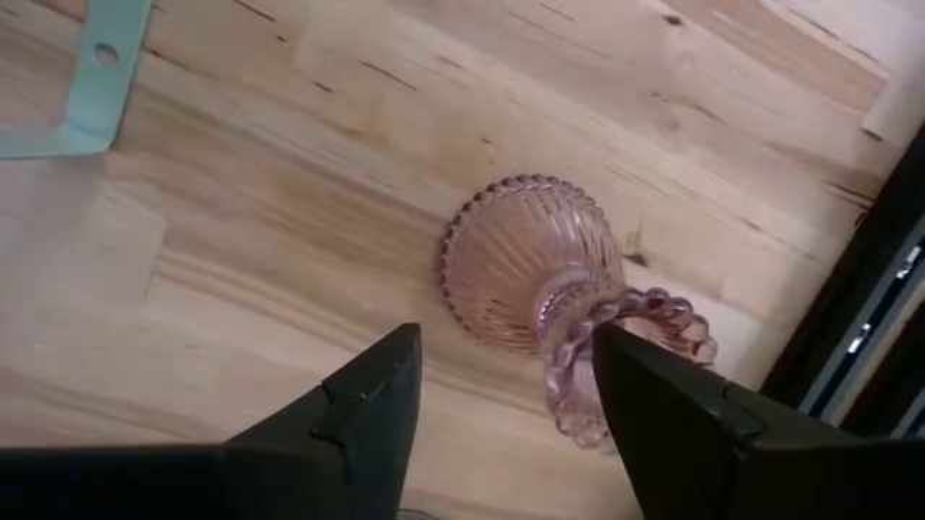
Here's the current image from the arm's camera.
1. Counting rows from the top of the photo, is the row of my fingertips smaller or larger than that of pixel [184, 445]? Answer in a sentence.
The row number is smaller for the fingertips.
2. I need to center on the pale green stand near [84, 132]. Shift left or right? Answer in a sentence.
Aligning the TCP with the pale green stand requires a shift to the left.
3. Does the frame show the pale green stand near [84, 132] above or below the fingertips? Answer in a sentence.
In the frame, the pale green stand near [84, 132] is above the fingertips.
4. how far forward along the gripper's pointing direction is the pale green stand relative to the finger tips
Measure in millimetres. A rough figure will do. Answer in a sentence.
To be level with the pale green stand, the gripper must still advance 55 millimeters.
